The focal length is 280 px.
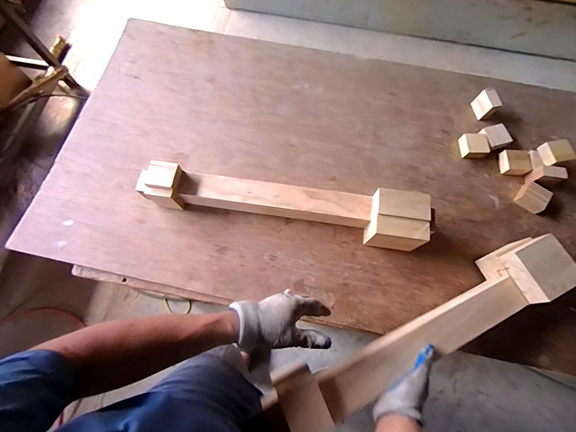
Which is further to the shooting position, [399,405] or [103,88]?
[103,88]

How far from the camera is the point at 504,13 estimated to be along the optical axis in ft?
5.318

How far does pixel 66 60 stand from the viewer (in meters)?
2.115

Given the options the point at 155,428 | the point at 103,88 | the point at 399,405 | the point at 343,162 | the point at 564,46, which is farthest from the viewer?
the point at 564,46

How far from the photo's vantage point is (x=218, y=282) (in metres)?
0.674

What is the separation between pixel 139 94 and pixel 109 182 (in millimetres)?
313

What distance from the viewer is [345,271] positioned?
2.239 feet

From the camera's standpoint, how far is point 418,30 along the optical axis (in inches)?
74.35

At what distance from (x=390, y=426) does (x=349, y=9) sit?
7.616 feet

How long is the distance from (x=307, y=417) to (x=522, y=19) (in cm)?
229.5

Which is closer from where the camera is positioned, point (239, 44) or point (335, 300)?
point (335, 300)

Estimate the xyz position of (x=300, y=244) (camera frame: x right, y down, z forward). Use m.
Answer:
(0.033, 0.073, 0.705)

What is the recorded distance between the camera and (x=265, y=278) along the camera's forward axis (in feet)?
2.193

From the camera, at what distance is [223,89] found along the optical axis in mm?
874

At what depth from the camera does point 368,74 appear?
864mm

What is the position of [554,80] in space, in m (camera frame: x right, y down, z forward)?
(1.696, -0.862, 1.750)

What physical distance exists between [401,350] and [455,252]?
30.5 cm

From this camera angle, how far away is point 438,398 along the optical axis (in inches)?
43.80

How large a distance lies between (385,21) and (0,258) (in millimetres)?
2800

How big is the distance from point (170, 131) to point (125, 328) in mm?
633

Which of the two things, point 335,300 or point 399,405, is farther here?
point 335,300

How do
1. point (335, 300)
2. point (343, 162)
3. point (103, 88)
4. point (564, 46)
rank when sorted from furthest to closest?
point (564, 46)
point (103, 88)
point (343, 162)
point (335, 300)

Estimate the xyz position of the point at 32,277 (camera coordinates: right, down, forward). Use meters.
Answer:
(-1.454, 0.352, 1.571)
